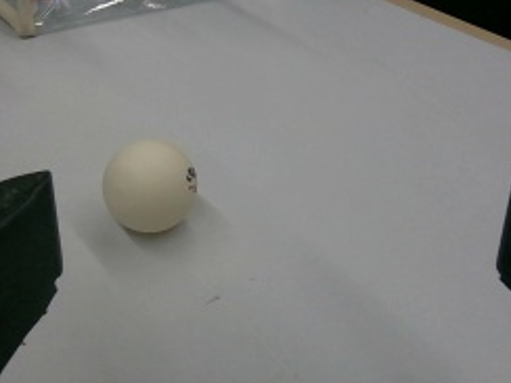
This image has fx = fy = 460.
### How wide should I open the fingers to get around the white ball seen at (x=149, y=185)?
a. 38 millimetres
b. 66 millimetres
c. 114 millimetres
a

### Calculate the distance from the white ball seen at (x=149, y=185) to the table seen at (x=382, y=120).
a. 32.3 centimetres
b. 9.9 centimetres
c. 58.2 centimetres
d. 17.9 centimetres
d

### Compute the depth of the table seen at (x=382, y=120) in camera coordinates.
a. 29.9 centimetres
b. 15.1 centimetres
a

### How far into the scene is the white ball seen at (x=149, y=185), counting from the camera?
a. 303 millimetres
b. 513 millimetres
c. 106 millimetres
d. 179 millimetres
d

